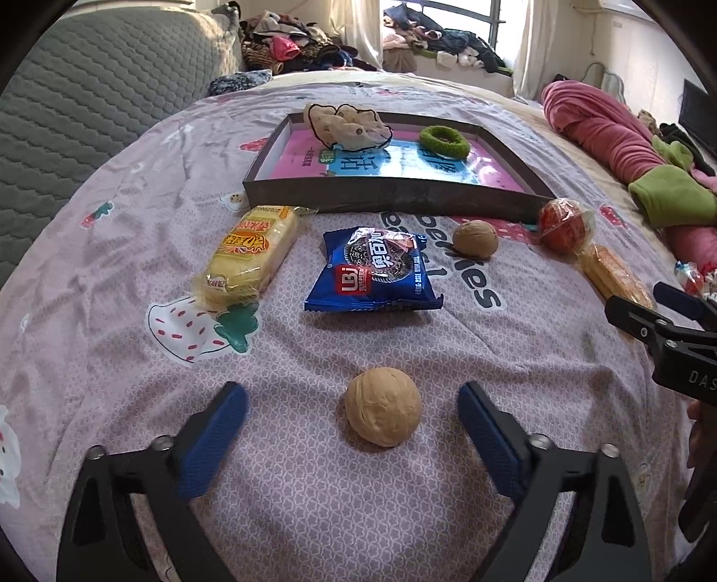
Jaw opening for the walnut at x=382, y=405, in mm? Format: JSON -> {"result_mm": 32}
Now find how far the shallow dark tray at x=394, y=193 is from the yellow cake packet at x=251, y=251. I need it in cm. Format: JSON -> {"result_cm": 12.9}
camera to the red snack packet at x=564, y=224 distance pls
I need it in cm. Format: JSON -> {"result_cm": 17.4}
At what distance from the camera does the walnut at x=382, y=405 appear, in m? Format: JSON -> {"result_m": 0.105}
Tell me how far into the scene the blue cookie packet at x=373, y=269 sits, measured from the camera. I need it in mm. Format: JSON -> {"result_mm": 151}
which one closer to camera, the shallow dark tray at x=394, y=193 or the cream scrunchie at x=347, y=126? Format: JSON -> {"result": "shallow dark tray"}
